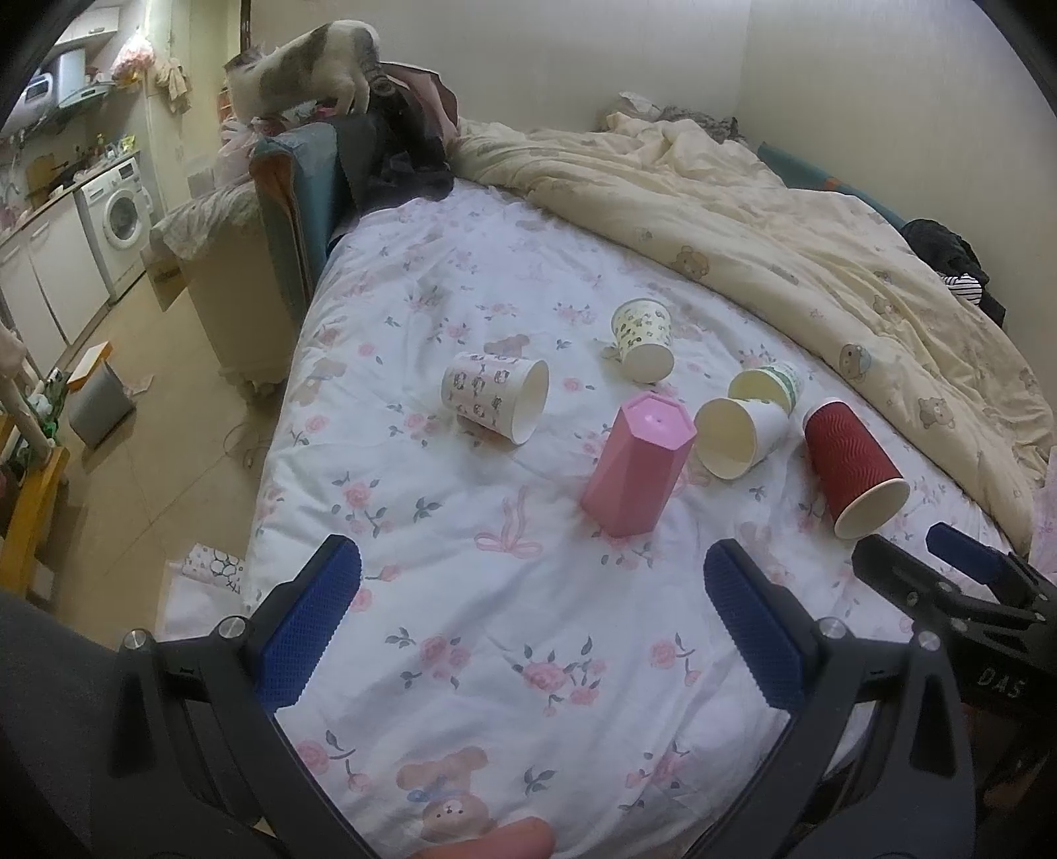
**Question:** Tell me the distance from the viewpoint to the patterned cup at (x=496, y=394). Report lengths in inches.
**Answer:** Depth: 12.1 in.

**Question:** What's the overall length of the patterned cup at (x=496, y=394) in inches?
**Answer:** 3.6 in.

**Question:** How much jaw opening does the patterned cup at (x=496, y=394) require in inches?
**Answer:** The patterned cup at (x=496, y=394): about 2.3 in.

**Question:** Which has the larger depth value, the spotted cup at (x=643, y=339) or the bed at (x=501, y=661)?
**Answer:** The spotted cup is more distant.

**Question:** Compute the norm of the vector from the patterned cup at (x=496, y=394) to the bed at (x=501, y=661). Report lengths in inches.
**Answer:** Approximately 7.5 in.

